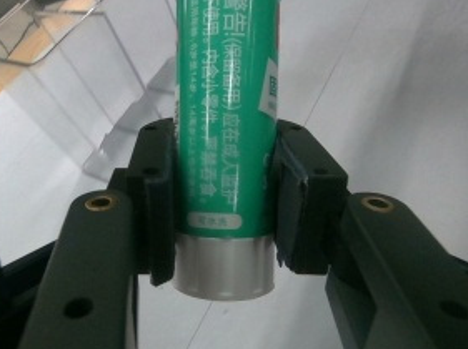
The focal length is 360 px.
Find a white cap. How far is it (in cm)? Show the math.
Pixel: (222, 265)
Endpoints: (222, 300), (224, 238)
Size in the image = sqrt((224 - 222)**2 + (300 - 238)**2) = 62 px
Actual size ~ 1.7 cm
Distance from the camera = focal length * actual size / size in the image = 360 * 1.7 / 62 = 9.9 cm
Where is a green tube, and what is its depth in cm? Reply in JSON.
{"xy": [227, 14], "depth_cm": 8.3}
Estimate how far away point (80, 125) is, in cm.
17.6
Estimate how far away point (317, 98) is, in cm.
22.4
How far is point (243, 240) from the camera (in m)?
0.093
